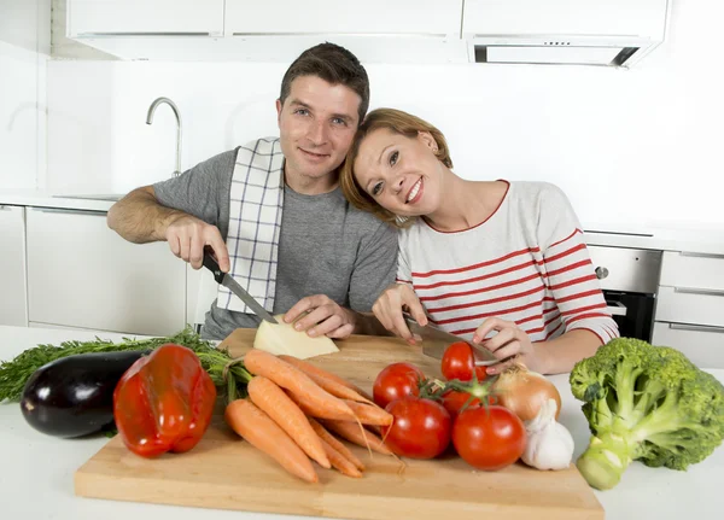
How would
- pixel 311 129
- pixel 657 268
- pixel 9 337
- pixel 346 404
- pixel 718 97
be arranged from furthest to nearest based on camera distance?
pixel 718 97 > pixel 657 268 > pixel 311 129 > pixel 9 337 > pixel 346 404

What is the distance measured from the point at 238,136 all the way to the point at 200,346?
216 cm

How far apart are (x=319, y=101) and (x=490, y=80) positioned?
5.17ft

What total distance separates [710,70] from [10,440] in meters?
2.97

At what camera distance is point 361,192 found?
160cm

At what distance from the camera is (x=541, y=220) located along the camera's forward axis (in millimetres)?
1514

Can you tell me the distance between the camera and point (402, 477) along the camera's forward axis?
28.7 inches

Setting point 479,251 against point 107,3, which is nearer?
point 479,251

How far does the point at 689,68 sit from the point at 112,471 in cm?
289

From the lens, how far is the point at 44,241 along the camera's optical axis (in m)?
2.62

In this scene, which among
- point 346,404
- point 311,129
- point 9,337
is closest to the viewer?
point 346,404

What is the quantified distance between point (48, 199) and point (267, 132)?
1.02 metres

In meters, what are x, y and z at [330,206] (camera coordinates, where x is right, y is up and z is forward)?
(-0.09, 0.14, 1.69)

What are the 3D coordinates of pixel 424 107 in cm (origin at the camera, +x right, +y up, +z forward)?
(29, 71, 290)

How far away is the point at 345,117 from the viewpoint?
1.53 metres

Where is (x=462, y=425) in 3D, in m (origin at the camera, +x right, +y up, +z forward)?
(0.12, -0.19, 0.73)

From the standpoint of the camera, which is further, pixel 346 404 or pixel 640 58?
pixel 640 58

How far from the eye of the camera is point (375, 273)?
1675 mm

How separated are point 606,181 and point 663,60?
57 cm

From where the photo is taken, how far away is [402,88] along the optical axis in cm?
290

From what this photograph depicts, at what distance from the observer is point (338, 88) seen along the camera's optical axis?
4.94ft

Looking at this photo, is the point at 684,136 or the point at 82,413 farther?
the point at 684,136

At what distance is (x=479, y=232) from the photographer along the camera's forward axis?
1.55 metres
